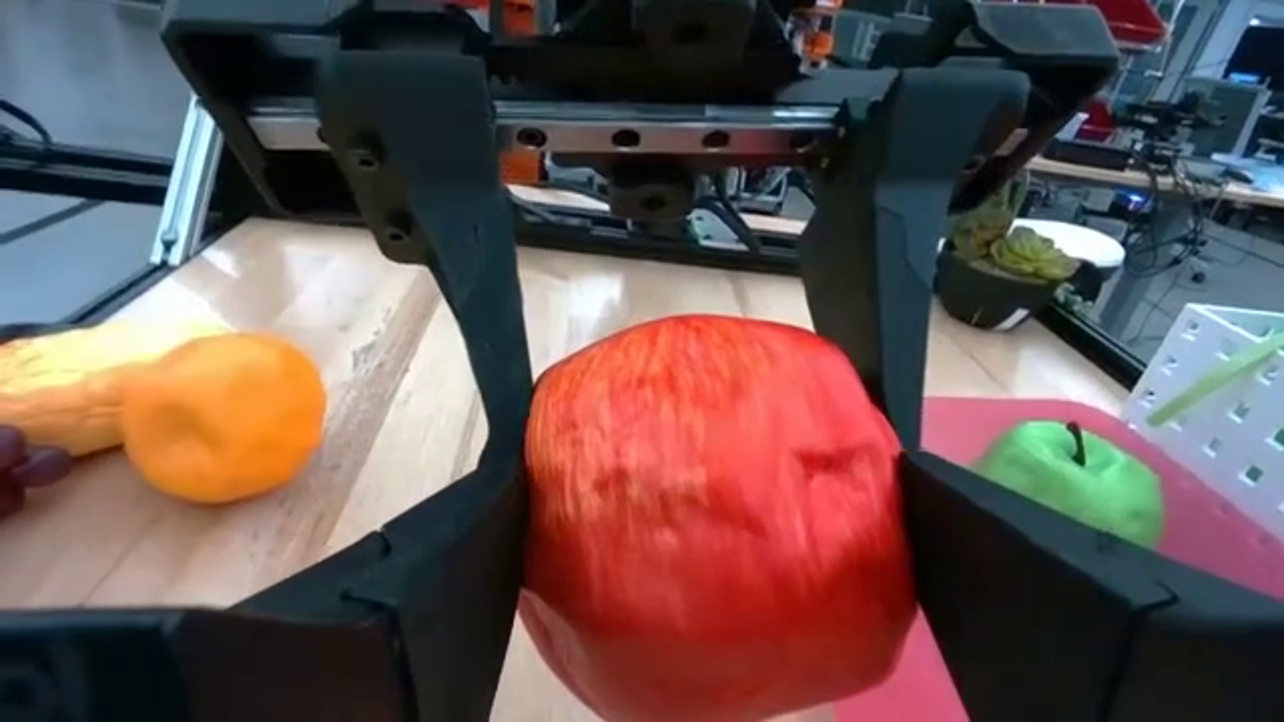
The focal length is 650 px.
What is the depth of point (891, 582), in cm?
9.1
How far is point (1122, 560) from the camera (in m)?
0.066
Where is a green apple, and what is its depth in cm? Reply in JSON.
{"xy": [1050, 460], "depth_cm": 27.4}
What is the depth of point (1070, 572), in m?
0.064
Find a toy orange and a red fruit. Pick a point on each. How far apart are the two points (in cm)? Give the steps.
Toy orange: pixel (225, 404), depth ≈ 25.6 cm
Red fruit: pixel (719, 592), depth ≈ 8.5 cm
Offset across the image ≈ 17.9 cm
Depth offset = 25.6 − 8.5 = 17.1 cm
Total distance = √(offset across the image² + depth offset²) = √(17.9² + 17.1²) = 24.8 cm
